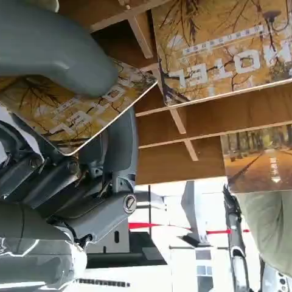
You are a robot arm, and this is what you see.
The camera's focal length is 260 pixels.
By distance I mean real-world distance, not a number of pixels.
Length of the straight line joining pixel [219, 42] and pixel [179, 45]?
1.6 cm
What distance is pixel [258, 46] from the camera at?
9.6 cm
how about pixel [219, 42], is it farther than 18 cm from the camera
nope
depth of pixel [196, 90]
10.4 cm
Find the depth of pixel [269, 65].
9.4 cm
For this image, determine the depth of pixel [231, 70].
9.9 cm
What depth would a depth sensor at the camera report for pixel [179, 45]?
10.6 cm
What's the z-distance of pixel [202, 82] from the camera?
10.3 cm
